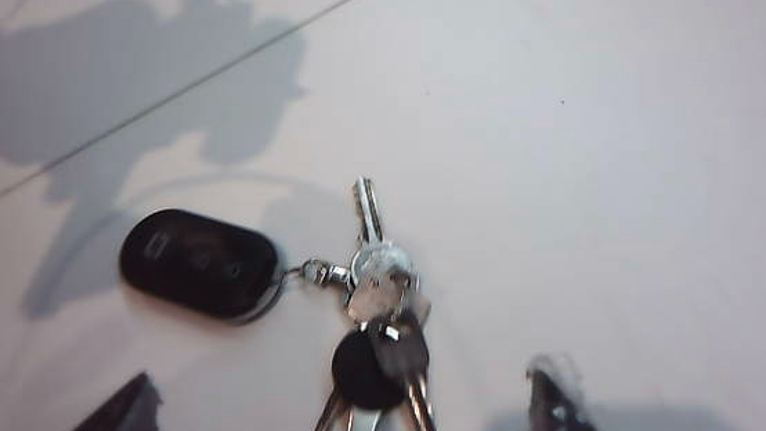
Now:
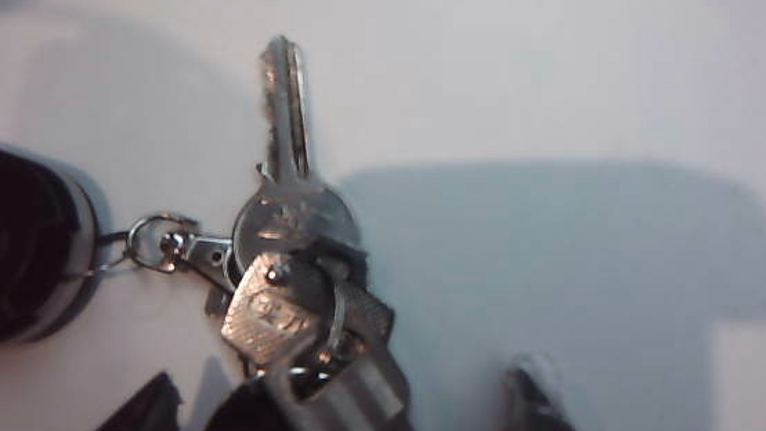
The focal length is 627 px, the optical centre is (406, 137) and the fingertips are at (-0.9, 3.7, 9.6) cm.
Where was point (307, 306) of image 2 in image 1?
[387, 298]
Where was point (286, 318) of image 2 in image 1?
[377, 303]
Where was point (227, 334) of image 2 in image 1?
[351, 309]
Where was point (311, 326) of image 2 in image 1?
[389, 308]
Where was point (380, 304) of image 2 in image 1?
[424, 298]
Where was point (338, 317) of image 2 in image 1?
[401, 301]
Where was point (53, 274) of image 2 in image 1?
[267, 281]
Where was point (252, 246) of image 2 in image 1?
[361, 271]
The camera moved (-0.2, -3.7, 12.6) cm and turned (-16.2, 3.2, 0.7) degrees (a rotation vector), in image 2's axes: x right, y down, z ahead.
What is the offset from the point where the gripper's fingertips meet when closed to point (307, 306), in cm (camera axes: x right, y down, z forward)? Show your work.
In image 1: (387, 298)
Lens distortion: small
With the camera's turn undone = (387, 298) rotated by (16.2, -3.2, -0.7) degrees = (354, 118)
Shift in y = 118 - 306 = -188 px
Pixels from centre = 118 - 137 = -19 px
Depth = (focal length * move down - pixels from centre * move ahead) / shift = (627 * (-3.7) - (-19) * 12.6) / (-188) = (-2319.9 - (-239.4)) / (-188) = -2080.5 / (-188) = 11.1 cm
Right of the camera = (x - centre x) * depth / focal length = (307 - 406) * 11.1 / 627 = -1.8 cm
Down from the camera = (y - centre y) * depth / focal length = (306 - 137) * 11.1 / 627 = 3.0 cm
Offset = (right, down, depth) - fingertips = (-1.8, 3.0, 11.1) - (-0.9, 3.7, 9.6) = (-0.9, -0.7, 1.5) cm
Between the fingers? no
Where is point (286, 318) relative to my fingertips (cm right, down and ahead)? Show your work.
In image 1: (377, 303)
Lens distortion: small
With the camera's turn undone = (377, 303) rotated by (16.2, -3.2, -0.7) degrees = (344, 123)
Shift in y = 123 - 318 = -195 px
Pixels from centre = 123 - 137 = -14 px
Depth = (focal length * move down - pixels from centre * move ahead) / shift = (627 * (-3.7) - (-14) * 12.6) / (-195) = (-2319.9 - (-176.4)) / (-195) = -2143.5 / (-195) = 11.0 cm
Right of the camera = (x - centre x) * depth / focal length = (286 - 406) * 11.0 / 627 = -2.1 cm
Down from the camera = (y - centre y) * depth / focal length = (318 - 137) * 11.0 / 627 = 3.2 cm
Offset = (right, down, depth) - fingertips = (-2.1, 3.2, 11.0) - (-0.9, 3.7, 9.6) = (-1.2, -0.5, 1.4) cm
Between the fingers? maybe
